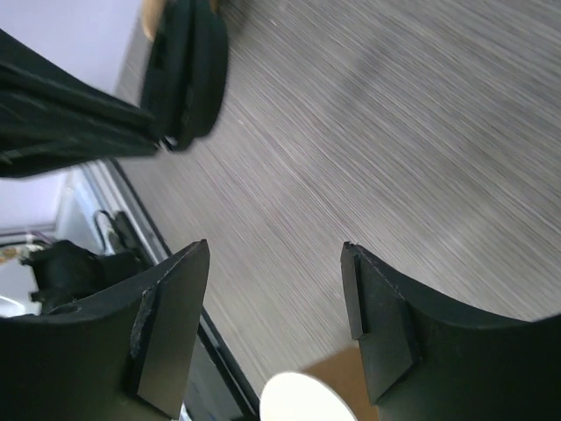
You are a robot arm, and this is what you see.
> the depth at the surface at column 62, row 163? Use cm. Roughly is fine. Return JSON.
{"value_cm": 18}
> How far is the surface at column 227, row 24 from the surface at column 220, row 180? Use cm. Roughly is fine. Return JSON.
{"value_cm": 17}
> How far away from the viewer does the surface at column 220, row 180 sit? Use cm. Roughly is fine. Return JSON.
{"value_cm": 40}
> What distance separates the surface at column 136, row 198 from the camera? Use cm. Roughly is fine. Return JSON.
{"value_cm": 53}
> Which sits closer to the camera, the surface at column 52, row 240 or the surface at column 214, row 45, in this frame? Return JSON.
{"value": "surface at column 214, row 45"}
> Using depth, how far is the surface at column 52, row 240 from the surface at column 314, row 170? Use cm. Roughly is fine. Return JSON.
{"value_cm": 67}
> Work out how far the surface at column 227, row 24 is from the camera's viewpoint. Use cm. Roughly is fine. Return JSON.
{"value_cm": 37}
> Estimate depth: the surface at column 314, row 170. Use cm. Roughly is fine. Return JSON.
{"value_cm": 32}
